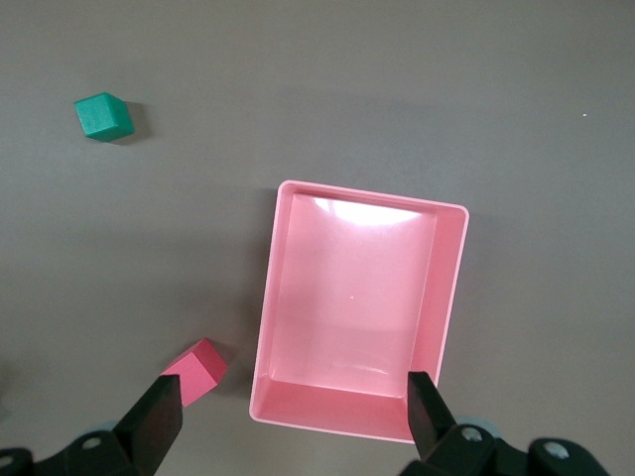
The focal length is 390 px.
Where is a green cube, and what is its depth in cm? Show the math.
Position in the image: (102, 113)
Edge pixels: (96, 95), (112, 140)
Size in pixels = √((112 − 96)² + (140 − 95)²) = 48 px
Physical size ≈ 6.3 cm
Distance = focal length × physical size ÷ size in pixels = 390 × 6.3 ÷ 48 = 51.2 cm
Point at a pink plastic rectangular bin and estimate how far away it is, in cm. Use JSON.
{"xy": [364, 262], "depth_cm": 58.0}
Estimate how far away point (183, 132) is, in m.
0.568
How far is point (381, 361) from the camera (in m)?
0.597
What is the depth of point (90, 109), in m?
0.520
